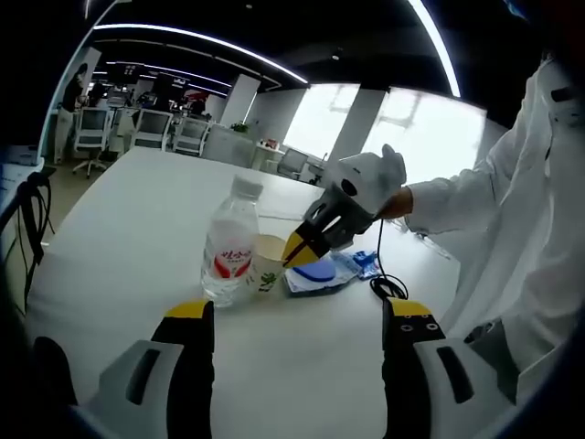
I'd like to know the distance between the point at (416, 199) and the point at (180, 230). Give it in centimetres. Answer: It comes to 43.5 centimetres.
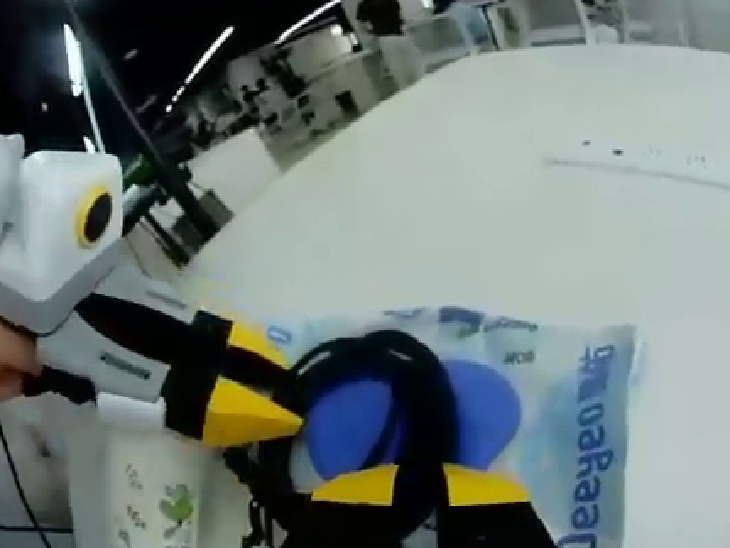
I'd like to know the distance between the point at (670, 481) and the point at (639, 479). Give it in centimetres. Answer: It comes to 1.3 centimetres.
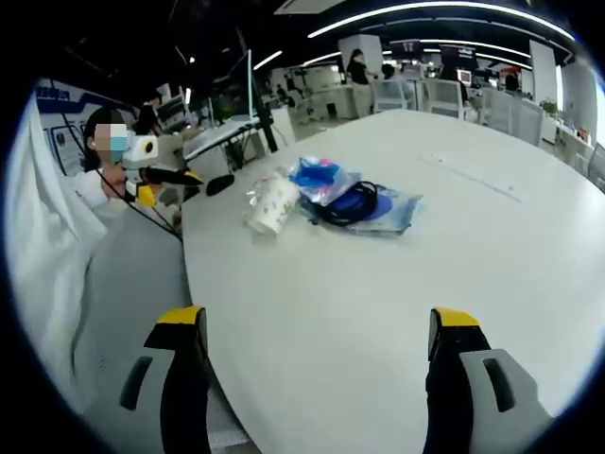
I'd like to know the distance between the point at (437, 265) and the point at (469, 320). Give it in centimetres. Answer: It comes to 17.4 centimetres.
